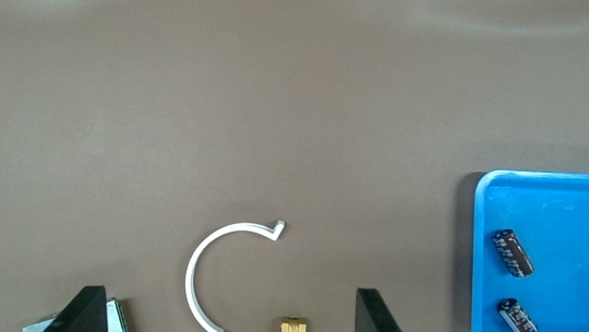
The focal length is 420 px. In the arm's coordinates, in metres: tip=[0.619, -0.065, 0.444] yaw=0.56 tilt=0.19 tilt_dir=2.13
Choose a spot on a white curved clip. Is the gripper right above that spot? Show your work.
White curved clip: pixel (238, 227)
Where the gripper would land: (251, 228)
Offset right in the picture ≈ -0.018 m
Offset up in the picture ≈ 0.001 m
Picture right, in the arm's axes = (cos(yaw), sin(yaw)) = (cos(0.56), sin(0.56)) = (0.847, 0.531)
Picture up, in the arm's axes = (-sin(yaw), cos(yaw)) = (-0.531, 0.847)
Move = offset right × picture right + offset up × picture up = -0.018 × (0.847, 0.531) + 0.001 × (-0.531, 0.847) = (-0.016, -0.009) m
Target = tip + move = (0.619, -0.065) + (-0.016, -0.009) = (0.603, -0.074) m
Distance to move = √((-0.016)² + (-0.009)²) = 0.018 m
Lined up (within 0.02 m)? 0.018 < 0.02, so yes
